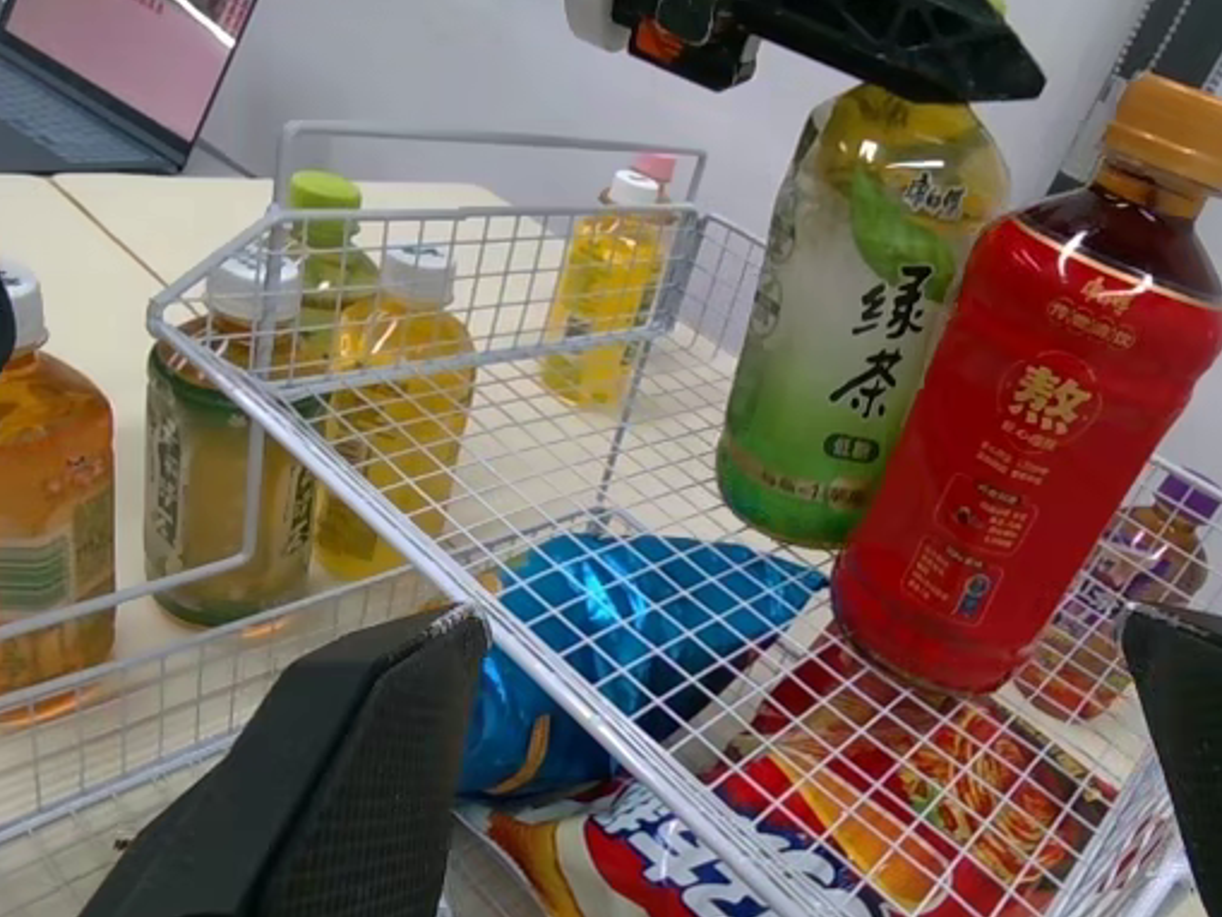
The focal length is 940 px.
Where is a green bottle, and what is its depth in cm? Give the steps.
Position in the image: (853, 325)
Edge pixels: (764, 533), (927, 107)
Size in pixels = sqrt((927 - 764)^2 + (533 - 107)^2) = 456 px
True size: about 12.1 cm
Distance = focal length * true size / size in pixels = 940 * 12.1 / 456 = 24.9 cm
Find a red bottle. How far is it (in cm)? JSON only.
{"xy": [1021, 421], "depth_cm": 20.7}
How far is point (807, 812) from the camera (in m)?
0.26
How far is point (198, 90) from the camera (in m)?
1.00
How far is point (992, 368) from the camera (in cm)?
20.7
